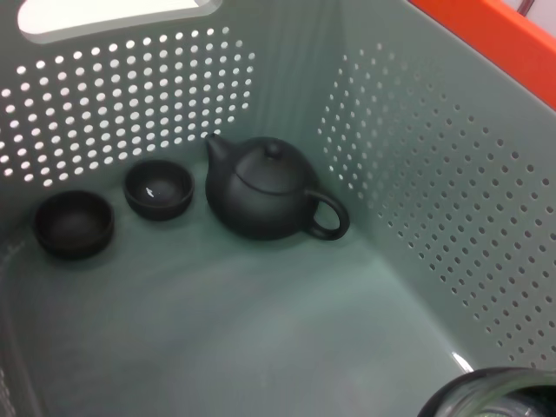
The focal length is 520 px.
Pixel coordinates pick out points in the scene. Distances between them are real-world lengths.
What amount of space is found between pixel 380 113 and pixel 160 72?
0.475 ft

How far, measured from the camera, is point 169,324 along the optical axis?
332 millimetres

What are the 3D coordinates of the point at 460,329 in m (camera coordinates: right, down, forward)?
(0.121, 0.081, 0.364)

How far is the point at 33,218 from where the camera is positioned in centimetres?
34.3

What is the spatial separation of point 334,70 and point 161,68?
0.387 feet

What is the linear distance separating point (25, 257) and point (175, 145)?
4.98 inches

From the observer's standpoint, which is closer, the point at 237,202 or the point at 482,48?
the point at 482,48

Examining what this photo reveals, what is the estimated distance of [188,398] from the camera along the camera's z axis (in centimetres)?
30.8

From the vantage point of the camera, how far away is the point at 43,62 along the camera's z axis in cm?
28.5

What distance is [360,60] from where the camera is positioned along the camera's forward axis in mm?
346

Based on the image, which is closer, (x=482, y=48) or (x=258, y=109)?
(x=482, y=48)

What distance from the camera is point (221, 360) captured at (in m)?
0.32

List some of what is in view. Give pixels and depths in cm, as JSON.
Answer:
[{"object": "black teapot", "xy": [265, 191], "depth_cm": 36.6}]

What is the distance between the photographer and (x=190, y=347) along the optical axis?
1.067ft

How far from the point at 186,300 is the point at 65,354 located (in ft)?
0.25

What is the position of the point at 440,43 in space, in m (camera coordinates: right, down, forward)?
(0.087, -0.094, 0.296)

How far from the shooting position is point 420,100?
320mm

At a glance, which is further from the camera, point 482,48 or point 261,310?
point 261,310
